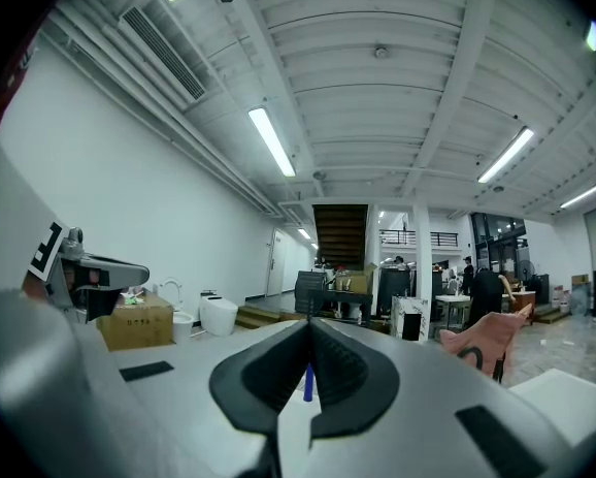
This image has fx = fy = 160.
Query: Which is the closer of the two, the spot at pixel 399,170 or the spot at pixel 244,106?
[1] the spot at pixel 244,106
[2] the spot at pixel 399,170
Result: 1
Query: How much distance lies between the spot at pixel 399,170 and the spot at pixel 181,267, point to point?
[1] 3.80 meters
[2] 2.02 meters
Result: 1
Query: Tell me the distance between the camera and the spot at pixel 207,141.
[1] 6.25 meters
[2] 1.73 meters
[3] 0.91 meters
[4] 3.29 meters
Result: 2
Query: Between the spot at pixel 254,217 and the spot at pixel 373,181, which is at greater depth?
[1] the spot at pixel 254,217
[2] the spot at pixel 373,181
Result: 1
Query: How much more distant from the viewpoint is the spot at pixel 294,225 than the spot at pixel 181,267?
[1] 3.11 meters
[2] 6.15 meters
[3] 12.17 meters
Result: 1
